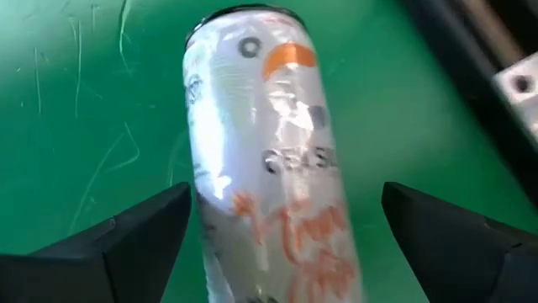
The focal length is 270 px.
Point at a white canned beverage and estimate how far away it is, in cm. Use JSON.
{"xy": [281, 259], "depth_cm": 8.1}
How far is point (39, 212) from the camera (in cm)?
13.0
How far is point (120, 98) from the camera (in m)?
0.142
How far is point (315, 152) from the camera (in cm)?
9.0
